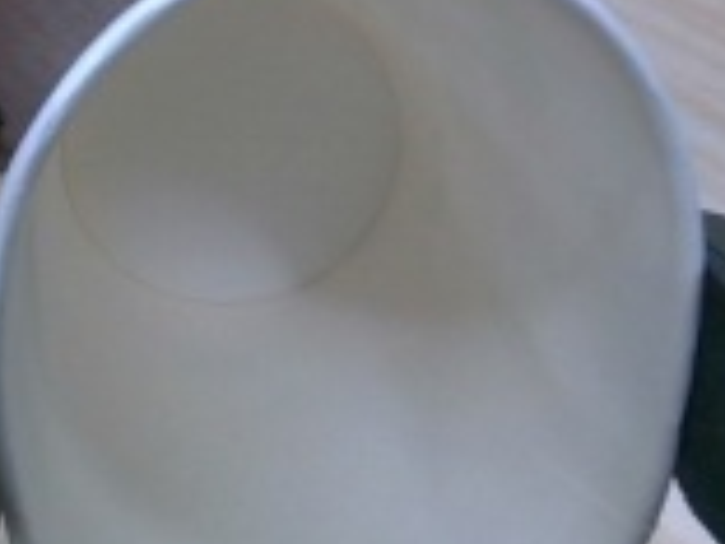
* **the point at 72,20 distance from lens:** 208 millimeters
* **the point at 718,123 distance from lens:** 212 millimeters
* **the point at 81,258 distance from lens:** 129 millimeters
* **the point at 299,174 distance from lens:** 143 millimeters
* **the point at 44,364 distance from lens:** 92 millimeters
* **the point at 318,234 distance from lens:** 152 millimeters
